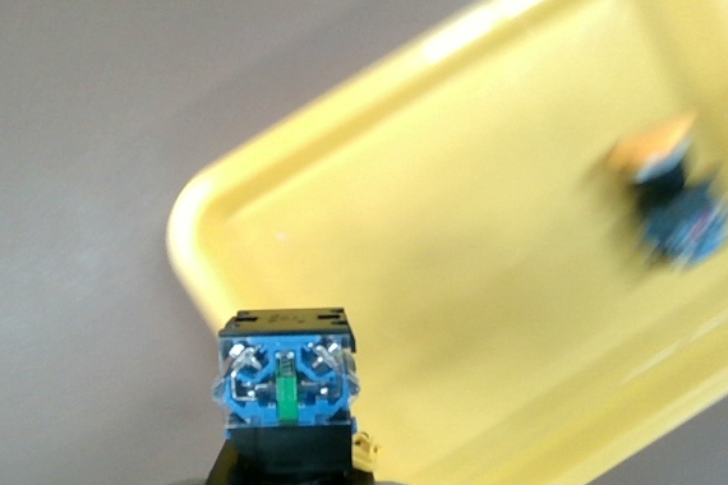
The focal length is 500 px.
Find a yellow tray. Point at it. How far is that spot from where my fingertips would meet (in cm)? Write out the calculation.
Where the fingertips would meet: pixel (301, 462), depth ≈ 16.4 cm
Yellow tray: pixel (439, 201), depth ≈ 29.2 cm
Ahead = object depth − fingertip depth = 29.2 − 16.4 = 12.8 cm
Right of the fingertips ≈ 7.3 cm
Down from the fingertips ≈ -10.8 cm
Straight-line distance = √(ahead² + right² + down²) = √(12.8² + 7.3² + (-10.8)²) = 18.3 cm
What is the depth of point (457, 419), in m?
0.311
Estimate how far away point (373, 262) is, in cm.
29.3
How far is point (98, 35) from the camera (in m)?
0.266
